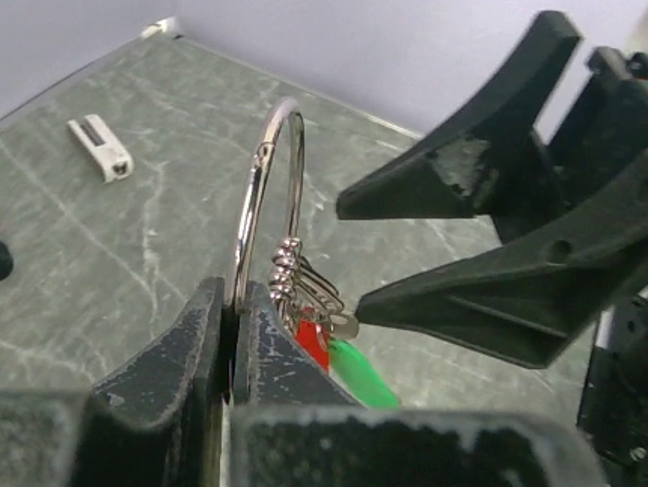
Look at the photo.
> what depth is the point at x=437, y=35 at
Answer in cm.
77.0 cm
> what depth is the point at x=241, y=121 at
Answer in cm.
77.0 cm
> what depth is the point at x=507, y=52 at
Answer in cm.
74.7 cm
> what depth is the point at x=338, y=12 at
Answer in cm.
80.6 cm
> what depth is the point at x=544, y=184 at
Answer in cm.
25.8 cm
